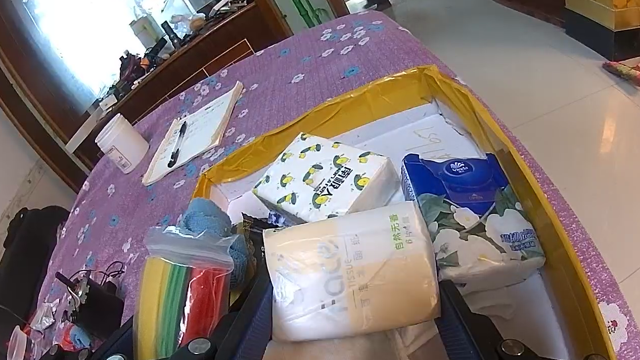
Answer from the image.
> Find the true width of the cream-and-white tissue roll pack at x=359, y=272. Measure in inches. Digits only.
2.4
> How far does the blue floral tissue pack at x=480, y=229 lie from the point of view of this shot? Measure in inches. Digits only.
4.9
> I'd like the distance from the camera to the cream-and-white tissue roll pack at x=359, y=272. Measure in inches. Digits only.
4.5
